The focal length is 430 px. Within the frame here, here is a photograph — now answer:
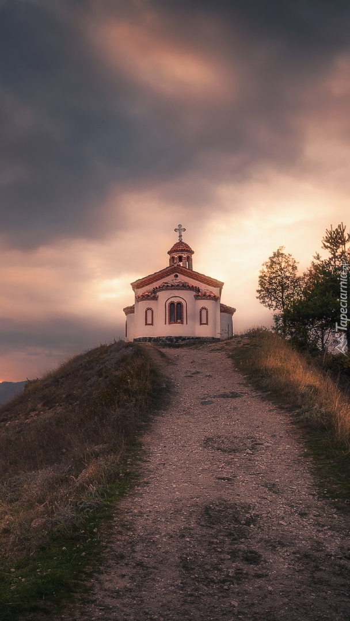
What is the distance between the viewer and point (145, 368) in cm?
2055

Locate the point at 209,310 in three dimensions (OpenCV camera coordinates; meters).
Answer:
(3.17, 0.03, 39.59)

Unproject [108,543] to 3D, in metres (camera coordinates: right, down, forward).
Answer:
(-1.03, 3.62, 6.75)

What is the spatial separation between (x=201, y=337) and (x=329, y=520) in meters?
31.2

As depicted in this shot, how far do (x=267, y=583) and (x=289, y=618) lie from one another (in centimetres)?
73

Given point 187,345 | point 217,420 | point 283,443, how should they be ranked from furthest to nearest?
point 187,345, point 217,420, point 283,443

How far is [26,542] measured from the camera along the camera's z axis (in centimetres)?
679

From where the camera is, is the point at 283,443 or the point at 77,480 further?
the point at 283,443

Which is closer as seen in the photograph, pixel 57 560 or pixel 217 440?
pixel 57 560

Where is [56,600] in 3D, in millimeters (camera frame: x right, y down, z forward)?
(-1425, 3481, 5207)

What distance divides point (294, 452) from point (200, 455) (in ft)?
7.90

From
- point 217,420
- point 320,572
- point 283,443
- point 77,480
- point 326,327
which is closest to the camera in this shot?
point 320,572

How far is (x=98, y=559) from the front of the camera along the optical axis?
20.5 feet

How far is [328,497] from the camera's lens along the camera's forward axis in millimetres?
8523

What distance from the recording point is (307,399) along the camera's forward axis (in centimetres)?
1505

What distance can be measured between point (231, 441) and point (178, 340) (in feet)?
84.8

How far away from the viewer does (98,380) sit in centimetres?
2362

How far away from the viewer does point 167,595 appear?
5.38 meters

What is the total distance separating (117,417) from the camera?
1461 centimetres

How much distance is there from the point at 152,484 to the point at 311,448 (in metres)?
4.50

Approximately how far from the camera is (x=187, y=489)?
889 cm

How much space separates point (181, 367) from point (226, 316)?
64.0 ft

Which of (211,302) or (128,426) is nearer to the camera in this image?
(128,426)
